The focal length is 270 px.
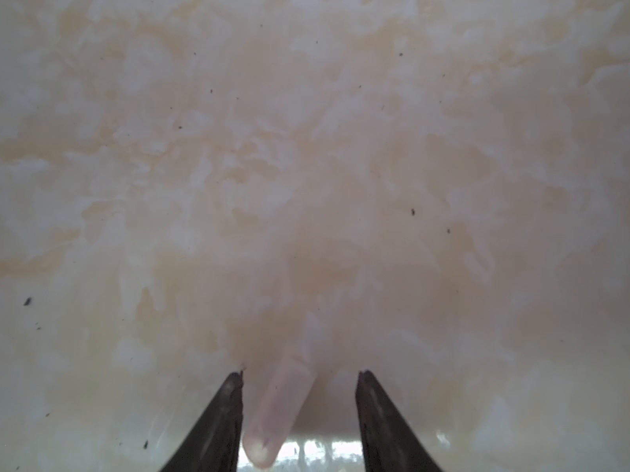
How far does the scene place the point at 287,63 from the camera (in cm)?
12.4

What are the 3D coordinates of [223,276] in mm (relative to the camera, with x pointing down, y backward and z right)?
(17, -114, -41)

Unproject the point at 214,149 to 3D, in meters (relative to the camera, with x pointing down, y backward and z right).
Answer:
(-0.037, -0.119, -0.047)

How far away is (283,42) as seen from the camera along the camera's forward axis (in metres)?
0.125

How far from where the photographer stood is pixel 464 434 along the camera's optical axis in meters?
0.115

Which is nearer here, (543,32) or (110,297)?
(110,297)

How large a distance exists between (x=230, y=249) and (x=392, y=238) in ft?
0.238

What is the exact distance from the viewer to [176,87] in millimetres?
120

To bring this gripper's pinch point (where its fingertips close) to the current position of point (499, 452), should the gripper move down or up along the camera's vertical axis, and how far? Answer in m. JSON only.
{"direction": "down", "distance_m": 0.034}

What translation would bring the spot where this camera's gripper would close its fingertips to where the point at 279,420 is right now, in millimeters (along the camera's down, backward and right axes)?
(22, -16, -8)

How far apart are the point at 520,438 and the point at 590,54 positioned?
167mm

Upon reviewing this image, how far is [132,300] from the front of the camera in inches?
4.35

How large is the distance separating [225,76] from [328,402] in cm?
14.4

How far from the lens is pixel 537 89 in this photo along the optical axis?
0.131 m

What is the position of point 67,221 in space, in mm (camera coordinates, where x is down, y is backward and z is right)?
(-6, -112, -111)

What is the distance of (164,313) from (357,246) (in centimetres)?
8.9

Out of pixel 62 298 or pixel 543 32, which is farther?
pixel 543 32

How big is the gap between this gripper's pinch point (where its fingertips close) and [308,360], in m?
0.020

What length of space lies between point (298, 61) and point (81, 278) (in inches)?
5.33

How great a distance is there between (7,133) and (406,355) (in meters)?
0.203

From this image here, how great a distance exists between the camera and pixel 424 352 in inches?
4.59

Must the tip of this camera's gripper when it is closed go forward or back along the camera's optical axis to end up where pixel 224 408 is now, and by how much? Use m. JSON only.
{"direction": "back", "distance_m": 0.021}

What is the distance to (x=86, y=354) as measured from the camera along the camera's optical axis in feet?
0.352

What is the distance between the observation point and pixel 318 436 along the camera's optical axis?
0.111 metres
